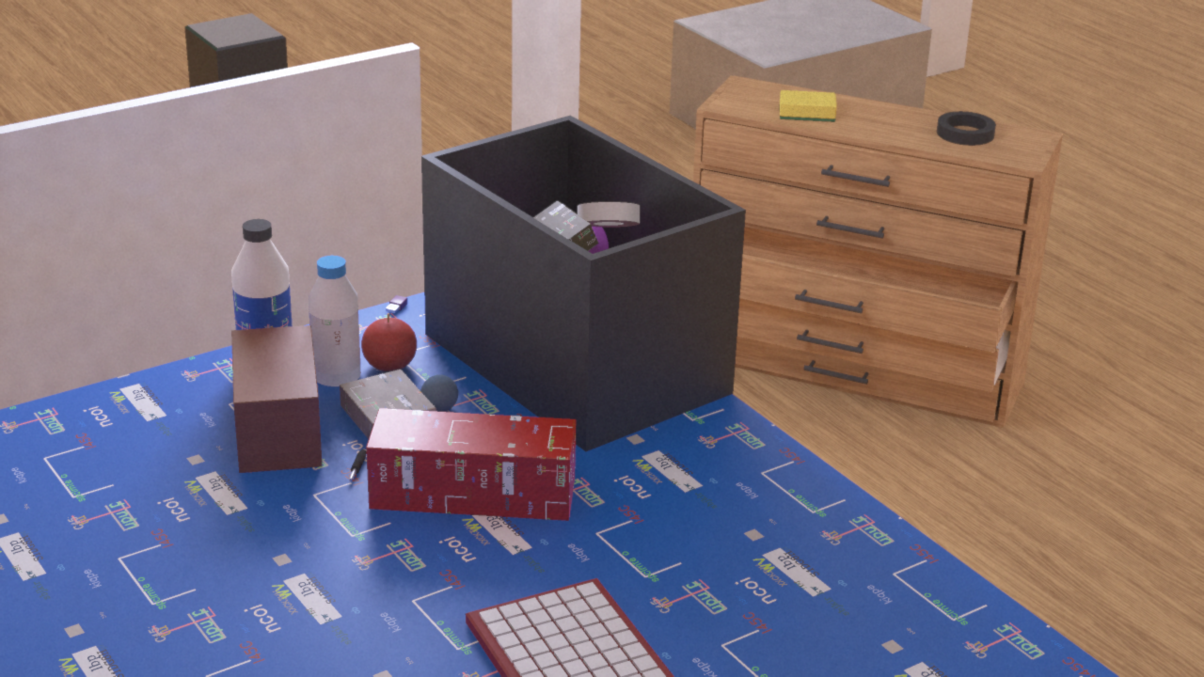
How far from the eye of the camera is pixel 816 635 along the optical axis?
1.707m

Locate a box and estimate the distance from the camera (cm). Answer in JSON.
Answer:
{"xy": [380, 395], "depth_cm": 199.4}

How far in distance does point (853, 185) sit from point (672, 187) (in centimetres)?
165.5

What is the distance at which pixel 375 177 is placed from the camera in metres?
2.552

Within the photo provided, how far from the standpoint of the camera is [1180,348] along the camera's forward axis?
159.58 inches

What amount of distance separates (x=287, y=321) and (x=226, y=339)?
510 millimetres

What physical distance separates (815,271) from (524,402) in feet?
5.502

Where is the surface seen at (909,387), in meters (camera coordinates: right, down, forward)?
(0.607, 0.098, 3.784)

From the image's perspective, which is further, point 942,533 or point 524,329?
point 942,533

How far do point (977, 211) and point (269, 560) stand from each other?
208.8 cm

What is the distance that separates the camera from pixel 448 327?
211.7cm

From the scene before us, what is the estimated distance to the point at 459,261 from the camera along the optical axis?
80.91 inches

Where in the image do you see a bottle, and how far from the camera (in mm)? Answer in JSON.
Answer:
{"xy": [335, 323], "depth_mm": 2023}

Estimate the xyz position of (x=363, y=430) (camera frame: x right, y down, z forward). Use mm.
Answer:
(-246, 95, 1976)

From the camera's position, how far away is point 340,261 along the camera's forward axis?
2016 mm

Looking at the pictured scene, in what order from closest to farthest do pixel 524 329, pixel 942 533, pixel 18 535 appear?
1. pixel 18 535
2. pixel 524 329
3. pixel 942 533

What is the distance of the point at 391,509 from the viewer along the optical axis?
6.095 feet

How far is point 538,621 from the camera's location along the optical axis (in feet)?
5.530
